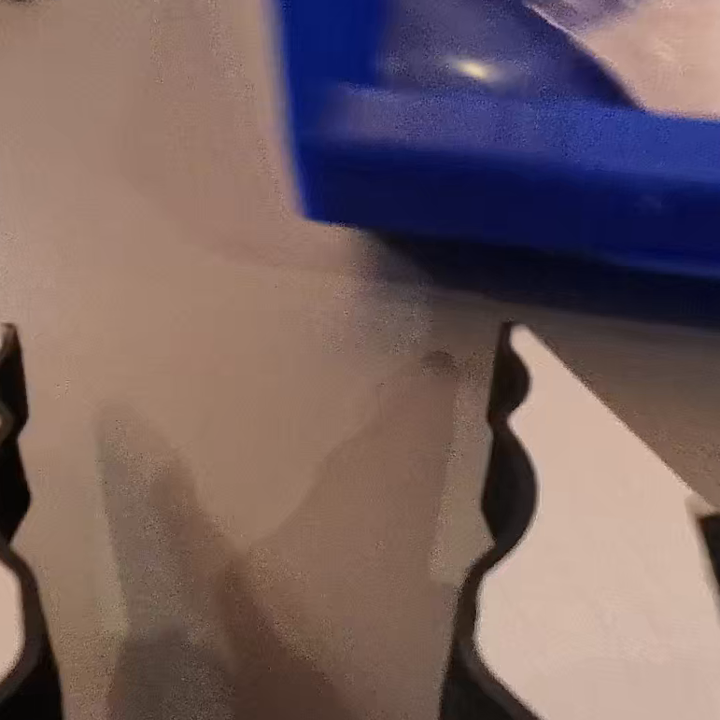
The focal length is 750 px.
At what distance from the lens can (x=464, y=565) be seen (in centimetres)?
16.2

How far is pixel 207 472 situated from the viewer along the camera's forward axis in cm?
16.7

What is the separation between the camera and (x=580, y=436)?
4.21 inches

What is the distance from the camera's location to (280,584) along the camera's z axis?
6.26 inches

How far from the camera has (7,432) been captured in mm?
95

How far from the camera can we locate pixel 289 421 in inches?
6.79

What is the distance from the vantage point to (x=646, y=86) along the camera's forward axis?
0.657 feet

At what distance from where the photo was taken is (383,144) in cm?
13.8

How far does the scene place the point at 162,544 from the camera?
161 mm
